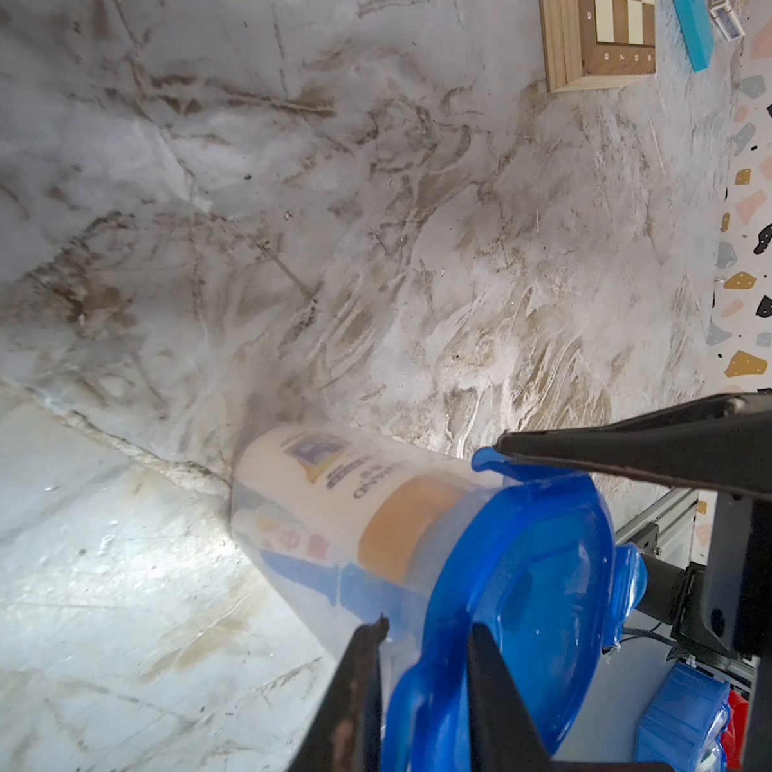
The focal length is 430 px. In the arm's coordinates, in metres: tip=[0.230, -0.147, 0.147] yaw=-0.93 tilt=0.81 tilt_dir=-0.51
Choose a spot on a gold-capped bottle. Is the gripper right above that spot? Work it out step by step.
Gold-capped bottle: at (352, 482)
Spot straight below the gripper: (428, 646)
Error right in the picture ≈ 0.016 m (measured in the arm's xy plane; from this camera angle, the point appears left of the landing spot)
Error up in the picture ≈ 0.018 m
Picture right, in the arm's axes = (cos(yaw), sin(yaw)) = (cos(-0.93), sin(-0.93)) = (0.598, -0.802)
Picture up, in the arm's axes = (-sin(yaw), cos(yaw)) = (0.802, 0.598)
Move = error right · picture right + error up · picture up = 0.016 · (0.598, -0.802) + 0.018 · (0.802, 0.598) = (0.024, -0.002) m
Target = tip + move = (0.230, -0.147) + (0.024, -0.002) = (0.254, -0.149) m
Length of the move = √(0.024² + (-0.002)²) = 0.024 m
Lined up (within 0.02 m)? 0.024 ≥ 0.02, so no
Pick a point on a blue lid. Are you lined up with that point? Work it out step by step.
Blue lid: at (526, 587)
Spot straight below the gripper: (428, 646)
Error right in the picture ≈ 0.032 m
Error up in the picture ≈ 0.001 m
Picture right, in the arm's axes = (cos(yaw), sin(yaw)) = (cos(-0.93), sin(-0.93)) = (0.598, -0.802)
Picture up, in the arm's axes = (-sin(yaw), cos(yaw)) = (0.802, 0.598)
Move = error right · picture right + error up · picture up = 0.032 · (0.598, -0.802) + 0.001 · (0.802, 0.598) = (0.020, -0.025) m
Target = tip + move = (0.230, -0.147) + (0.020, -0.025) = (0.250, -0.172) m
Length of the move = √(0.020² + (-0.025)²) = 0.032 m
Lined up (within 0.02 m)? 0.032 ≥ 0.02, so no
